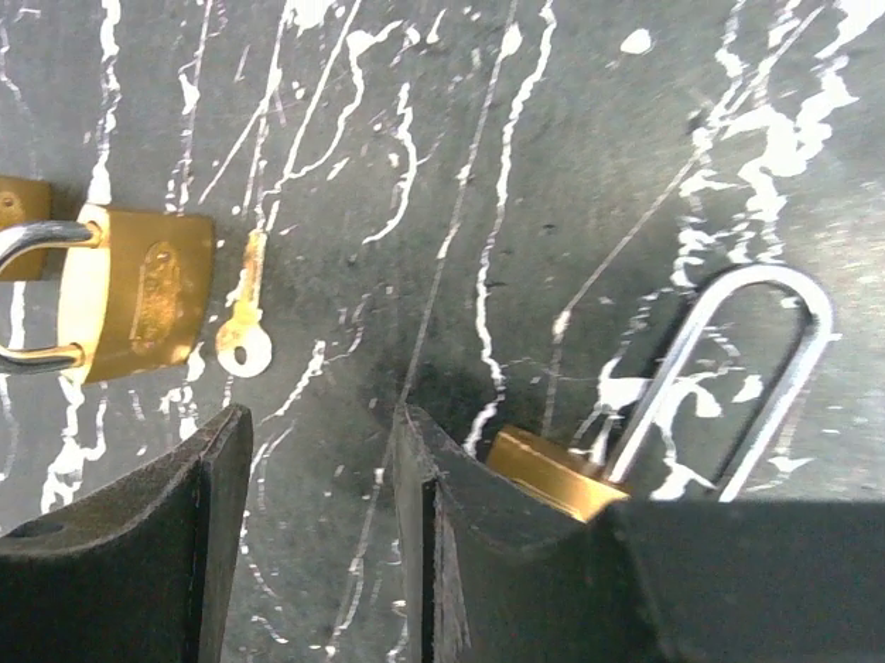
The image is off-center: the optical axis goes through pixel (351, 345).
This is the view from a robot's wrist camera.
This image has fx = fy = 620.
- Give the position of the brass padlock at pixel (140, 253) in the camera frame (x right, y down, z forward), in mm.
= (-56, -24, 162)
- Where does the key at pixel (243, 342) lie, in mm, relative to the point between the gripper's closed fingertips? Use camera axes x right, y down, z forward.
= (-25, -18, 35)
